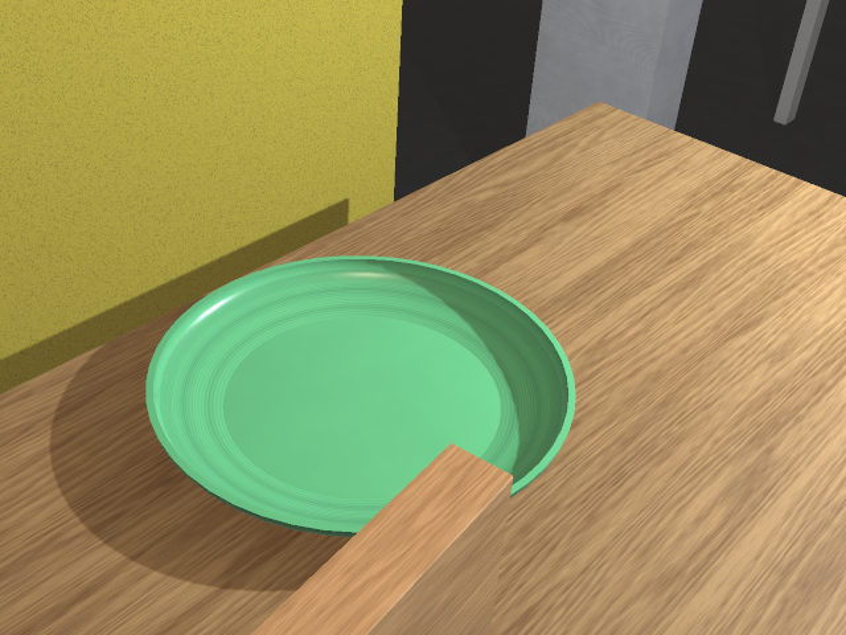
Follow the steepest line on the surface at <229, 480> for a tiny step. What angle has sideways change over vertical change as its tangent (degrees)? 68°
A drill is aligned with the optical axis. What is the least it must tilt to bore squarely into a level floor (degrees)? 54°
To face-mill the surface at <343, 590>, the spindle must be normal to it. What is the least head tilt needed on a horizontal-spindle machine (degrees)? 90°
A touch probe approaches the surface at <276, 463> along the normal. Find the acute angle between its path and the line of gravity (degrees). 0°
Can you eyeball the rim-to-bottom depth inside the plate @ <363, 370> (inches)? 0.7 inches
